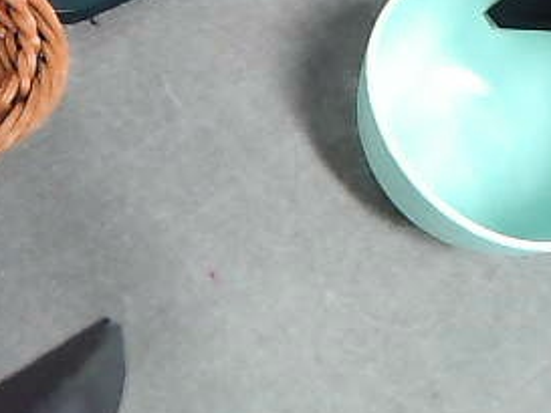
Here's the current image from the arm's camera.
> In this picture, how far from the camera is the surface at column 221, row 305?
The camera is 33.8cm from the surface at column 221, row 305.
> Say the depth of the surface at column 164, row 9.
I'd say 37.3cm.
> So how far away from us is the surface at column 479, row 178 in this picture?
About 38.6cm.
